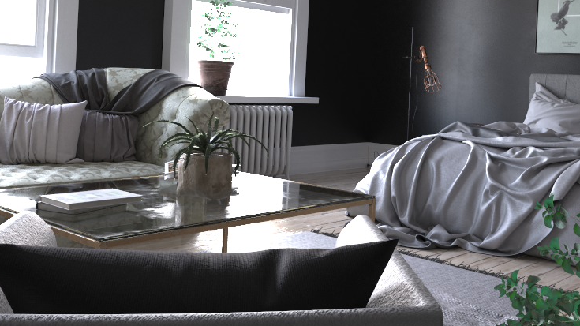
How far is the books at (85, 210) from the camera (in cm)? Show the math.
Endpoints: (36, 207), (125, 209)
Real span ≈ 35.2 cm
Span in the image = √((125 - 36)² + (209 - 207)²) = 89 px
Focal length ≈ 700 px
Depth = focal length · real span / span in the image = 700 · 35.2 / 89 = 276.9 cm
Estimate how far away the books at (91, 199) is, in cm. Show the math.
Endpoints: (46, 203), (139, 194)
Real span ≈ 36.5 cm
Span in the image = √((139 - 46)² + (203 - 194)²) = 93 px
Depth = focal length · real span / span in the image = 700 · 36.5 / 93 = 274.7 cm
